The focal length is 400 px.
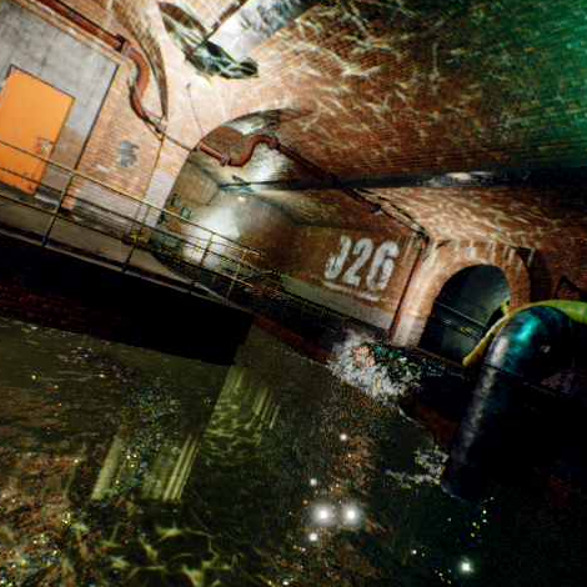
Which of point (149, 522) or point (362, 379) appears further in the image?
point (362, 379)

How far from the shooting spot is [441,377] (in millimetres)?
9807

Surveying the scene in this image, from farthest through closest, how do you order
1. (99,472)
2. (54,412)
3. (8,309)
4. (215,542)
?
(215,542) → (99,472) → (54,412) → (8,309)

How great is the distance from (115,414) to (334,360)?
286 inches

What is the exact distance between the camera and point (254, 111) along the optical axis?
9160mm

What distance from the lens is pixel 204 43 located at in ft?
23.5

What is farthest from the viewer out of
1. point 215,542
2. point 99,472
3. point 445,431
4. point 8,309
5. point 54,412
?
point 445,431

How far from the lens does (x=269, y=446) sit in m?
14.1

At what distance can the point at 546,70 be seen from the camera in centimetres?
509

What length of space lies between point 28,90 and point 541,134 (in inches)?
367

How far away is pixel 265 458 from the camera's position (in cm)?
1345

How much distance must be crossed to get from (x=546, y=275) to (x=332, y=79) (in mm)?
7968

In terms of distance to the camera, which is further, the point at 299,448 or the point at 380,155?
the point at 299,448

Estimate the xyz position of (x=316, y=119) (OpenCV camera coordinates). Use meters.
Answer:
(0.58, -4.12, 9.35)

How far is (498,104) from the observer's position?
607 cm

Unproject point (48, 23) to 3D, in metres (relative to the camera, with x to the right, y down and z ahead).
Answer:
(-4.63, -5.16, 7.88)

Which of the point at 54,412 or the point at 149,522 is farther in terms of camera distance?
the point at 149,522

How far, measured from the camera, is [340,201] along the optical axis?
15.6 metres

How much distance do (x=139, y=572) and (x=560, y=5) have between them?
10.4 m

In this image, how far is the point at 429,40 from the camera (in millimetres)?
5439

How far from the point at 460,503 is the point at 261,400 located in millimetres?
10995

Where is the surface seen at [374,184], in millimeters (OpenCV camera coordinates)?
(2223, -2976, 10679)

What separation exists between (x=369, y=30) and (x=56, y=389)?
7641 millimetres
